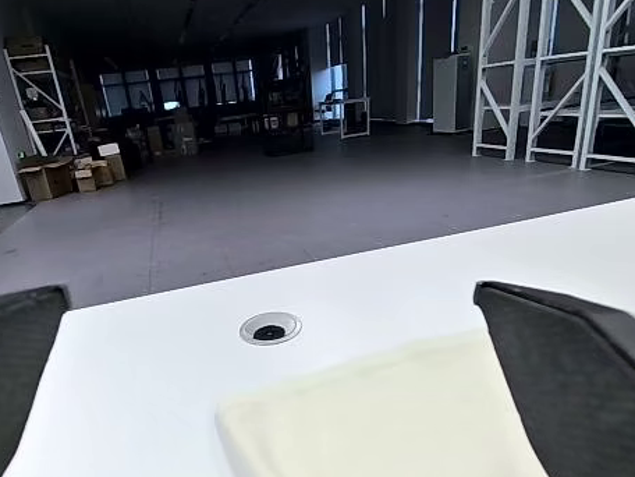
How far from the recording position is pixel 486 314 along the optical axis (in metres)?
0.093

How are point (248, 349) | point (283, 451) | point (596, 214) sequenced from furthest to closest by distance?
point (596, 214) > point (248, 349) > point (283, 451)

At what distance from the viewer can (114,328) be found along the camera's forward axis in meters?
0.473

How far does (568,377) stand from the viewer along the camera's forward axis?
0.215ft

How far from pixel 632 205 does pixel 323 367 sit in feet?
2.012

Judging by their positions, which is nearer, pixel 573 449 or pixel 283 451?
pixel 573 449

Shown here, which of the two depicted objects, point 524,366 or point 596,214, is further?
point 596,214

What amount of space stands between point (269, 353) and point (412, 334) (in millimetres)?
142

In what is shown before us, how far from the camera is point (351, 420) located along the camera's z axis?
294mm

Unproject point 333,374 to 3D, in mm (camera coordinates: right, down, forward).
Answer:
(14, 117, 352)

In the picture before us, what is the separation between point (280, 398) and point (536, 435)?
0.277m

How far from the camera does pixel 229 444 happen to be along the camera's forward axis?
280 millimetres

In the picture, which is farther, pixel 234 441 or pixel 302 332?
pixel 302 332

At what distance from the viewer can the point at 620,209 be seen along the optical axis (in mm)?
686

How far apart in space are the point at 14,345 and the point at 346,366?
1.043 ft

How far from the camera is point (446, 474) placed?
24.2 cm

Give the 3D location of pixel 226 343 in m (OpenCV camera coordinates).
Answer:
(-0.094, 0.108, 0.420)

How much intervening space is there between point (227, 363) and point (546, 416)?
0.348m

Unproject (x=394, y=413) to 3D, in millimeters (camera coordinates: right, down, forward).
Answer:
(57, 129, 299)

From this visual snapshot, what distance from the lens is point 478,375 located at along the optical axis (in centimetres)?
33.5

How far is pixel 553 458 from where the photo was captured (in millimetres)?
70

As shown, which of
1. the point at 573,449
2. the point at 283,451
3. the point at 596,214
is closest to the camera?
the point at 573,449
